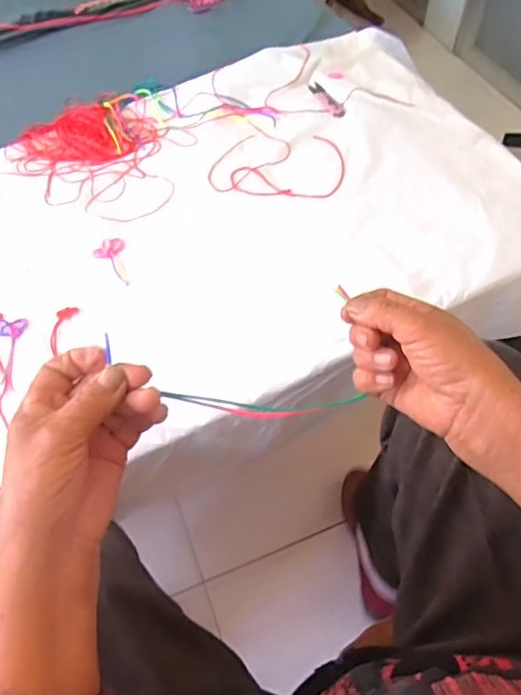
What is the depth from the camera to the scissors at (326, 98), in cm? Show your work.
Opposite edges: (308, 85), (344, 115)
Actual size across the line of sight ≈ 7.3 cm
Size in the image = √((344 − 308)² + (115 − 85)²) = 47 px
Focal length ≈ 540 px
Distance from the camera = focal length × actual size / size in the image = 540 × 7.3 / 47 = 83.9 cm
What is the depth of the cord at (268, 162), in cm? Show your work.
Opposite edges: (214, 161), (345, 178)
Actual size across the line of sight ≈ 18.7 cm
Size in the image = √((345 − 214)² + (178 − 161)²) = 132 px
Distance from the camera = focal length × actual size / size in the image = 540 × 18.7 / 132 = 76.5 cm
